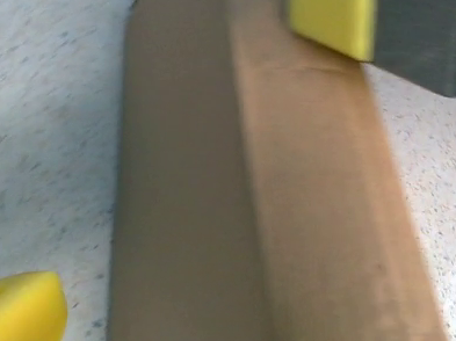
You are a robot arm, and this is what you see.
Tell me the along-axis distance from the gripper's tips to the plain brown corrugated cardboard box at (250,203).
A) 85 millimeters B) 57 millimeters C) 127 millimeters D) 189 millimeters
B)
